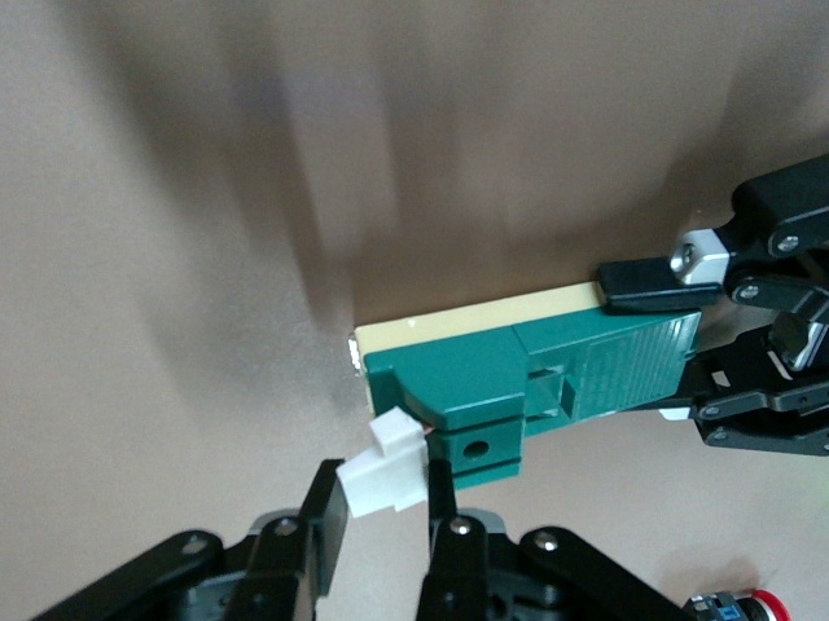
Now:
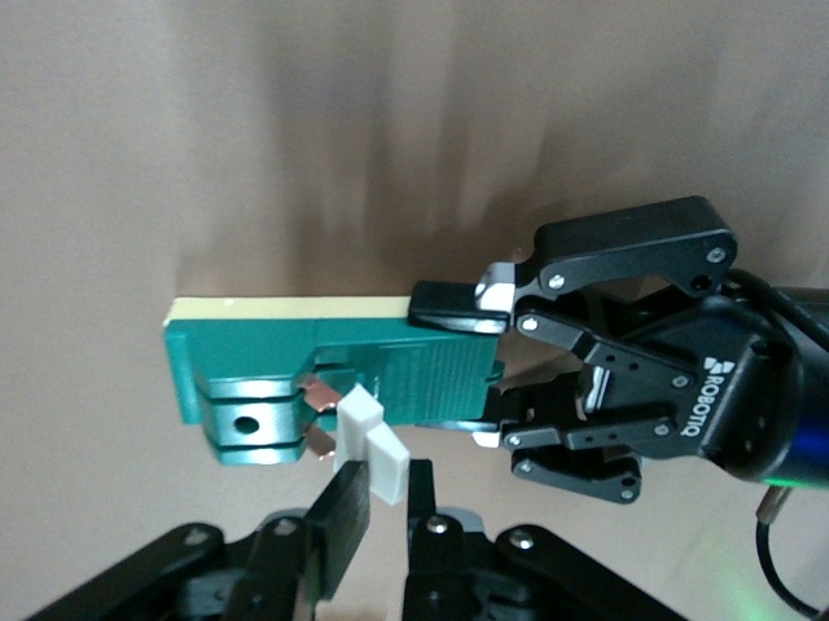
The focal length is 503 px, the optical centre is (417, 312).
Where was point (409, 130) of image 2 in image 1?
[594, 105]
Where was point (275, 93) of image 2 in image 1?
[457, 92]
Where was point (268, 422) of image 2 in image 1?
[498, 442]
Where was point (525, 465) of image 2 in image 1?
[719, 433]
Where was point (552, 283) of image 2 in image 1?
[782, 246]
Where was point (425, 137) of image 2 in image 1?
[610, 110]
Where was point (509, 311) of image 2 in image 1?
[720, 281]
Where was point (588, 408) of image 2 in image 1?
[796, 366]
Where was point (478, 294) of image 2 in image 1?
[678, 268]
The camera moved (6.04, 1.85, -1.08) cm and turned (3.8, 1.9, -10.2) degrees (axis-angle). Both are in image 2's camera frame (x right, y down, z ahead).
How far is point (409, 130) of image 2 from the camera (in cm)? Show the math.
Match in image 1: (594, 105)
Lens distortion: small
Corrected for the turn = (594, 105) rotated by (-3.8, -1.9, 10.2) degrees = (601, 177)
Disparity in x = 601 - 409 = 192 px
Pixels from centre = 601 - 417 = 184 px
Depth = (focal length * move right - pixels from centre * move ahead) / disparity = (503 * 6.04 - 184 * (-1.08)) / 192 = (3038.12 - (-198.72)) / 192 = 3236.84 / 192 = 16.9 cm
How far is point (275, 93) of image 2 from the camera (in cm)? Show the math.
Match in image 1: (457, 92)
Lens distortion: small
Corrected for the turn = (457, 92) rotated by (-3.8, -1.9, 10.2) degrees = (474, 140)
Disparity in x = 474 - 275 = 199 px
Pixels from centre = 474 - 417 = 57 px
Depth = (focal length * move right - pixels from centre * move ahead) / disparity = (503 * 6.04 - 57 * (-1.08)) / 199 = (3038.12 - (-61.56)) / 199 = 3099.68 / 199 = 15.6 cm
